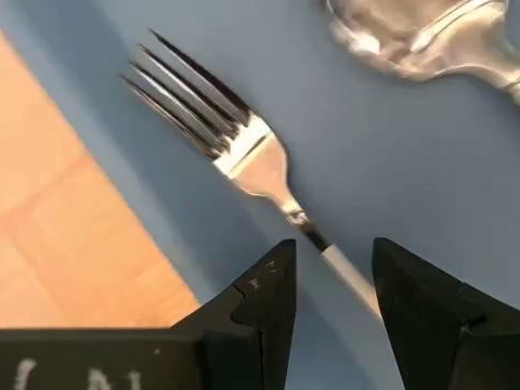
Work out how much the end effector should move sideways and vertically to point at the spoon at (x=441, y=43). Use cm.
right 3.1 cm and up 6.3 cm
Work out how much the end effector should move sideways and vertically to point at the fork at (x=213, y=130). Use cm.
left 4.0 cm and up 3.7 cm
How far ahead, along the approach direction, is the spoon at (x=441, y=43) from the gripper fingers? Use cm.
1.7 cm
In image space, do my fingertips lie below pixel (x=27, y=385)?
no
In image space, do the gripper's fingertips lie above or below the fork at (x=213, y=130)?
below
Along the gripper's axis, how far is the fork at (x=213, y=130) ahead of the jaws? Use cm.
2.1 cm
